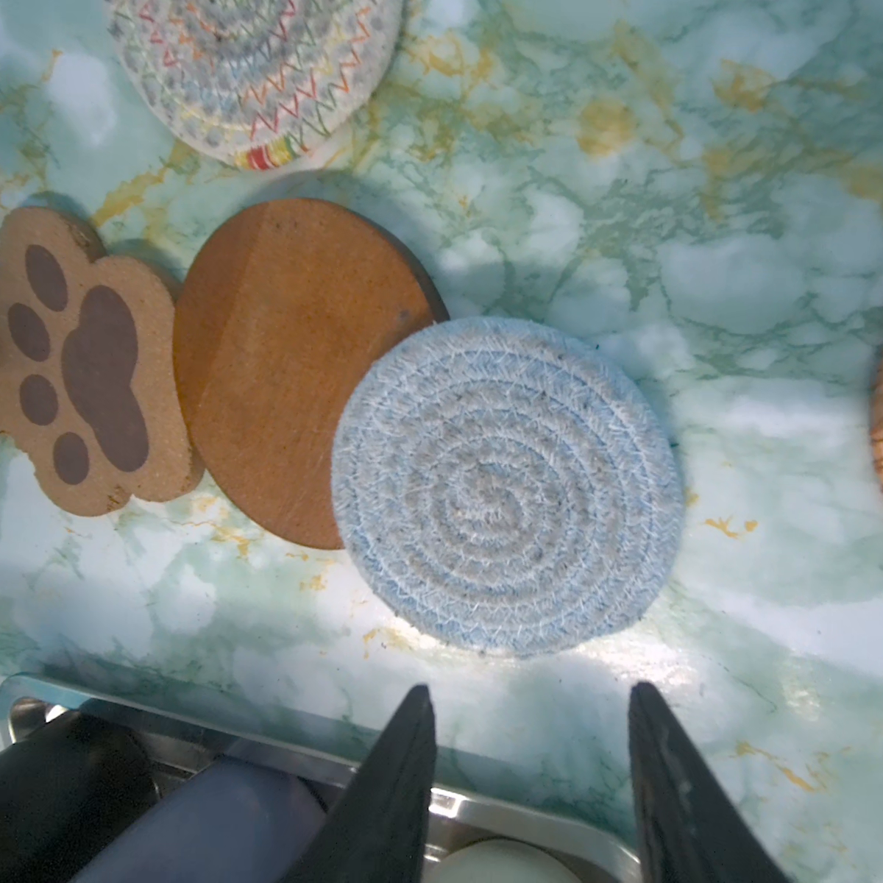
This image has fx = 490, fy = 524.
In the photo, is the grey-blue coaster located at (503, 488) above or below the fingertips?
Above.
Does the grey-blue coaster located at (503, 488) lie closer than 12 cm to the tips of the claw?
Yes.
